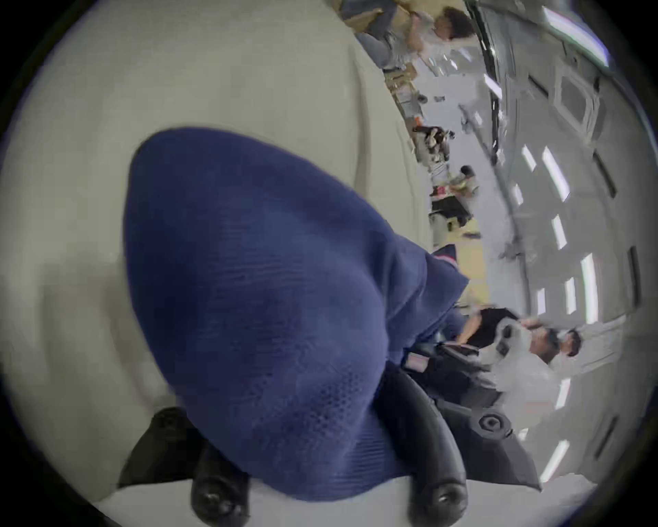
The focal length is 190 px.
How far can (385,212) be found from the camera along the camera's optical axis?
249 millimetres

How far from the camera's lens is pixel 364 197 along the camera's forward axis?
0.634ft

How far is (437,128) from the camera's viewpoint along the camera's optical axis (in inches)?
127.34

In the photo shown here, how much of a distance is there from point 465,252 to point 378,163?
526.8cm

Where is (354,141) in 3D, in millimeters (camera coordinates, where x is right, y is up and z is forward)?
(29, 138, 190)

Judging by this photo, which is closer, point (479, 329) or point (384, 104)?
point (384, 104)

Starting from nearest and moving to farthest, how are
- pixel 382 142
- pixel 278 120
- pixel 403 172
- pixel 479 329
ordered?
pixel 278 120, pixel 382 142, pixel 403 172, pixel 479 329

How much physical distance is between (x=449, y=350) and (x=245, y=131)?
0.226 meters

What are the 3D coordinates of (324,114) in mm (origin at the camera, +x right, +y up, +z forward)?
(-4, 135, 142)

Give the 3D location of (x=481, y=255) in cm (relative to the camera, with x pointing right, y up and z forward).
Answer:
(399.5, 24.5, 409.5)

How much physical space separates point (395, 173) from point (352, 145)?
0.190m

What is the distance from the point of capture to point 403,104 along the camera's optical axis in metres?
5.177

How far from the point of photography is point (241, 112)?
3.06 inches

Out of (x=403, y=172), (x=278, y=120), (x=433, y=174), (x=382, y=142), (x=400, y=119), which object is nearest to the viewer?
(x=278, y=120)

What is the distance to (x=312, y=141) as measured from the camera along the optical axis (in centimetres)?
12.4

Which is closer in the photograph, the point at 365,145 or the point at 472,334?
the point at 365,145

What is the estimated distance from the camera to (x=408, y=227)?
36.2 centimetres

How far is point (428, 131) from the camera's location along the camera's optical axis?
3.323 m

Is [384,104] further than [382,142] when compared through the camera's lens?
Yes

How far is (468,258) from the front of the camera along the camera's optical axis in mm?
4162

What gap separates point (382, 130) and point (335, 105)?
0.215 meters

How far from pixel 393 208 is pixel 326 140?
0.574 ft

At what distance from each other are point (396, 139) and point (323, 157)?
44.9 cm
